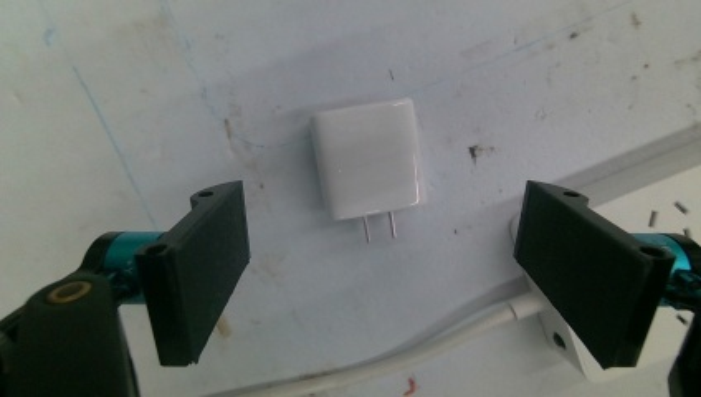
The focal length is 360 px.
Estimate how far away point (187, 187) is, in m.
0.18
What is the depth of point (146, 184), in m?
0.18
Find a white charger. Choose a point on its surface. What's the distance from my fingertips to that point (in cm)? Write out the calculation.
Where the fingertips would meet: at (382, 204), depth: about 11.2 cm
White charger: at (364, 136), depth: about 16.0 cm
Forward = object depth - fingertip depth = 16.0 - 11.2 = 4.8 cm
Right of the fingertips: about -0.4 cm
Down from the fingertips: about -3.0 cm
Total distance = sqrt(forward^2 + right^2 + down^2) = sqrt(4.8^2 + (-0.4)^2 + (-3.0)^2) = 5.7 cm
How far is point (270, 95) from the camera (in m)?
0.18
